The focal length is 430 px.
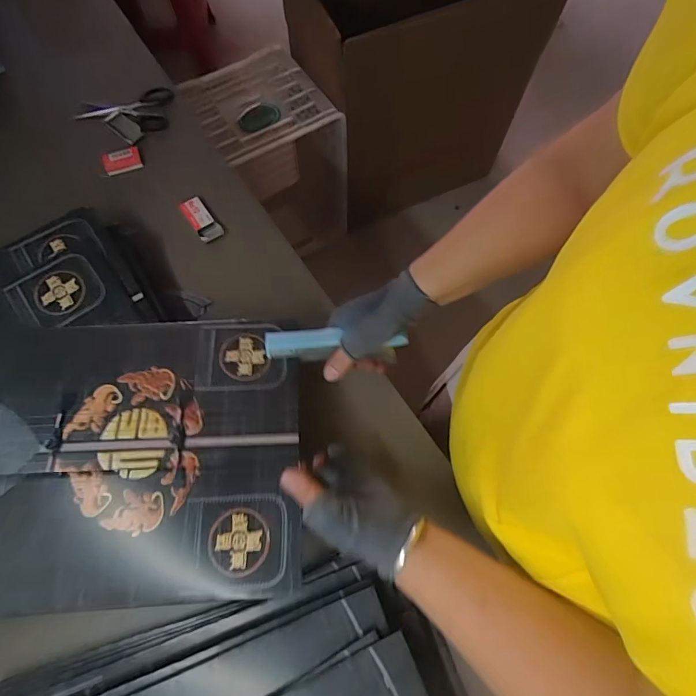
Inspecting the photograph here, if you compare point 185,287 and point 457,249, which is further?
point 185,287

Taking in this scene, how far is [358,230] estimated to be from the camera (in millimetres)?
1431

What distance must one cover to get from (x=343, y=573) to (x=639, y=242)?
0.396m

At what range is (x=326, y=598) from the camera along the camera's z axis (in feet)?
1.375

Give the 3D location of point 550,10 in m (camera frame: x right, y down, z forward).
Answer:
(0.451, -0.751, 0.949)

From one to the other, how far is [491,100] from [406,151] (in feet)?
0.784

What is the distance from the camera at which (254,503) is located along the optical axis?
1.345 ft

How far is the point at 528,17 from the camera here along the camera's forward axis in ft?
3.009

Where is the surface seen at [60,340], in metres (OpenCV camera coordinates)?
(-0.319, -0.008, 0.472)

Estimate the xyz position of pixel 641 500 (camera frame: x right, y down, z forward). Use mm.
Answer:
(126, 66, 183)

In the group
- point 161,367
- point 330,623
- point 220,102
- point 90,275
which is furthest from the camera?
point 220,102

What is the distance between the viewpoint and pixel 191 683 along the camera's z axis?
1.253 feet

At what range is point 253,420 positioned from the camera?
43.8cm

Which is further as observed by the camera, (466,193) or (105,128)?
(466,193)

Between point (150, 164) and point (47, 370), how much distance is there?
364mm

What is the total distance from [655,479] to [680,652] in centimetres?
6.7

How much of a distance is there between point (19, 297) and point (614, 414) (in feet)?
1.921

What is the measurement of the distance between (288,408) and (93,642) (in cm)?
30.0

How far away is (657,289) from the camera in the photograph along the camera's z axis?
18.4 centimetres

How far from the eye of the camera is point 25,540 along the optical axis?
1.271ft

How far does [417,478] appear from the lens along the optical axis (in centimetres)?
51.1

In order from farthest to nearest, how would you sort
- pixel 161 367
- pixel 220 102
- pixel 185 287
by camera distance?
1. pixel 220 102
2. pixel 185 287
3. pixel 161 367

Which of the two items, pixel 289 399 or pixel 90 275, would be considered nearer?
pixel 289 399
